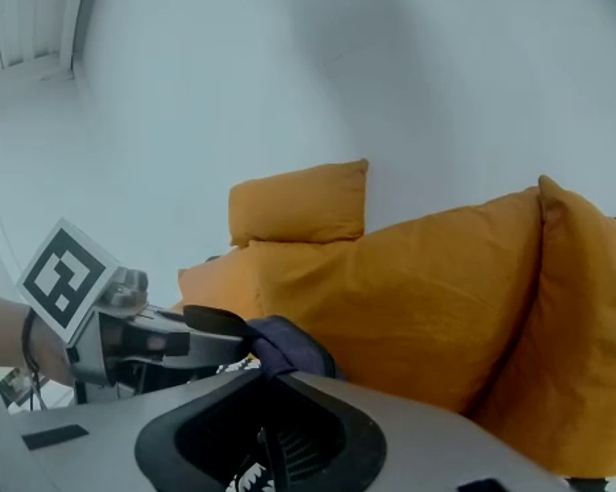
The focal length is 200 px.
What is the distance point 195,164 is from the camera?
627 mm

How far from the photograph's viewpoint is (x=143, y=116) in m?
0.665

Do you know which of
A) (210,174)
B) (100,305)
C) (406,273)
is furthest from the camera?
(210,174)

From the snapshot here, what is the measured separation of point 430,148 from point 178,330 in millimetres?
452

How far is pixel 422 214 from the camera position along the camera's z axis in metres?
0.385

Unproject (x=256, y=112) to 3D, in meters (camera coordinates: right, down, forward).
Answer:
(-0.118, -0.340, 0.452)

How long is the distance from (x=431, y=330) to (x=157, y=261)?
1460mm

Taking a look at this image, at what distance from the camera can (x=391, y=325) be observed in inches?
10.47

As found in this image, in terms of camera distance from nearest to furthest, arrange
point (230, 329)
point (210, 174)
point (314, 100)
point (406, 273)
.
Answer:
point (230, 329), point (406, 273), point (314, 100), point (210, 174)

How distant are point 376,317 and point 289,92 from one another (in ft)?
1.568

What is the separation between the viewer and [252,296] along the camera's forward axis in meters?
0.501

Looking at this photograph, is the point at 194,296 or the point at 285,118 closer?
the point at 285,118

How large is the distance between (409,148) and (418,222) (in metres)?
0.160

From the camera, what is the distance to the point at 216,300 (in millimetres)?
584

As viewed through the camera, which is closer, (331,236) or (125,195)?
(331,236)

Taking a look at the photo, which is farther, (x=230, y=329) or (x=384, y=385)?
(x=384, y=385)

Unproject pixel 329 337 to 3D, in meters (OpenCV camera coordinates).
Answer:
(0.038, 0.150, 0.313)

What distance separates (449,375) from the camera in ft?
0.763

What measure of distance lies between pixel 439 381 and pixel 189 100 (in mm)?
936

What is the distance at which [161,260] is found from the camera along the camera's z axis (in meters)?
1.108

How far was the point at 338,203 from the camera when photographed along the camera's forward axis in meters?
0.378

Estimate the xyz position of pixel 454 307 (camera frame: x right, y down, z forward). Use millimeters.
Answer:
(191, 74, 228)

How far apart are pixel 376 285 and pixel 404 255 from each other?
5.6cm
